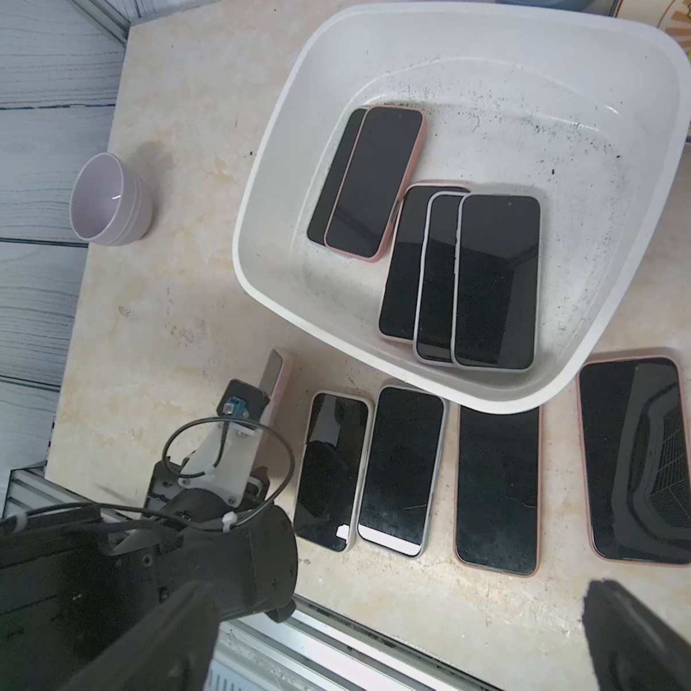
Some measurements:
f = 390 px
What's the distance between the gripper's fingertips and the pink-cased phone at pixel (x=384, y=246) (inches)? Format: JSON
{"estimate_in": 13.8}
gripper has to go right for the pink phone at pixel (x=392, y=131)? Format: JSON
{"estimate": false}
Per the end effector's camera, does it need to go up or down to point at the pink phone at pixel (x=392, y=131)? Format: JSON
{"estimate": "up"}
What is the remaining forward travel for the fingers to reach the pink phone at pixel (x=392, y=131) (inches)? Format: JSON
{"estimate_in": 15.8}
